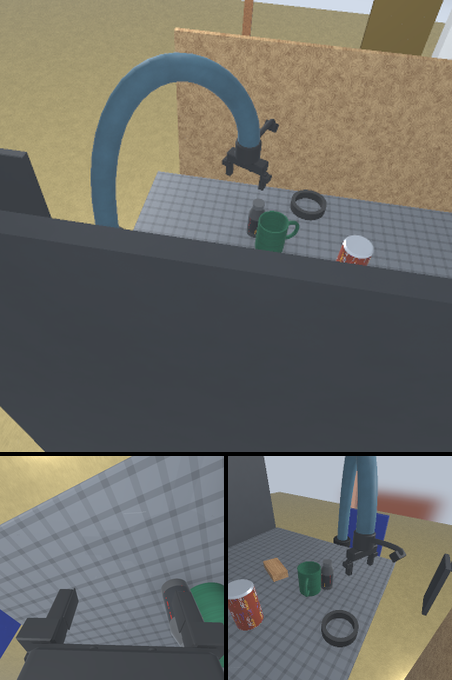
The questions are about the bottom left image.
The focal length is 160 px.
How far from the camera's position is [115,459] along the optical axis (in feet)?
2.995

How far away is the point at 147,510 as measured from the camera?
174 mm

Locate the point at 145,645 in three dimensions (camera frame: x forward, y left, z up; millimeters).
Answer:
(351, -76, -176)

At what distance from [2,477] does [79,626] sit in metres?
1.166

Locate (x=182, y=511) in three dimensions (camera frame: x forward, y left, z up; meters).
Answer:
(0.170, -0.080, 0.063)

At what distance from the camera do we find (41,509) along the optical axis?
185 millimetres

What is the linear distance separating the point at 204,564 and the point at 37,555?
0.758 feet

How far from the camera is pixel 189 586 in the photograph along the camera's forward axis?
23.5 cm

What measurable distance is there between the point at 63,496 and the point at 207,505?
15.8 cm

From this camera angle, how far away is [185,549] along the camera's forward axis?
19.8 centimetres

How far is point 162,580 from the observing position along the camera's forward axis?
0.762 feet

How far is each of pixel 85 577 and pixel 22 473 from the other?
3.603 ft

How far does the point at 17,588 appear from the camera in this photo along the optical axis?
268 mm

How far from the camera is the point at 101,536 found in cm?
19.8

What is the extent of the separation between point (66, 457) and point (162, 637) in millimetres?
1064

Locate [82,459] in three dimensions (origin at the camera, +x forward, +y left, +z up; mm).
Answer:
(932, 169, 633)

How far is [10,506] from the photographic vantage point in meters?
1.146
